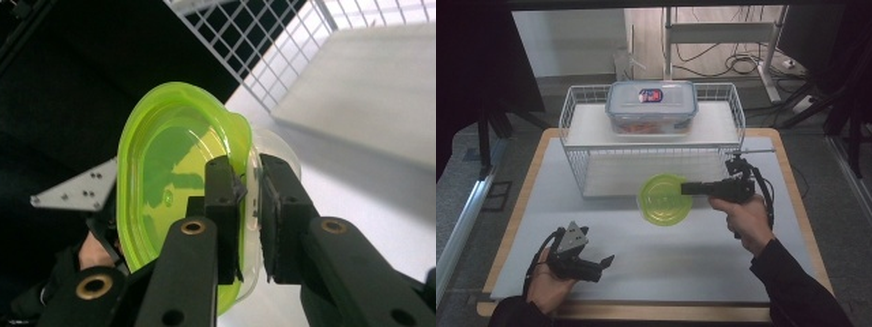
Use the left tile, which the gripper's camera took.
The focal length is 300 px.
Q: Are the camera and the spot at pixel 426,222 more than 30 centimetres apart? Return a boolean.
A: False
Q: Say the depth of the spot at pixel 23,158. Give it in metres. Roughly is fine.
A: I'd say 1.08 metres.
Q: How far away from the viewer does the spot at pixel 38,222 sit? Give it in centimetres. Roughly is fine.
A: The depth is 120 centimetres.
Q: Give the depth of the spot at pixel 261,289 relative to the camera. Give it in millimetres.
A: About 297 millimetres.
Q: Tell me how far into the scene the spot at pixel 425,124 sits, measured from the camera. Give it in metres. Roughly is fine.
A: Close to 0.25 metres.
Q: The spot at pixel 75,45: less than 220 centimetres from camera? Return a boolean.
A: True
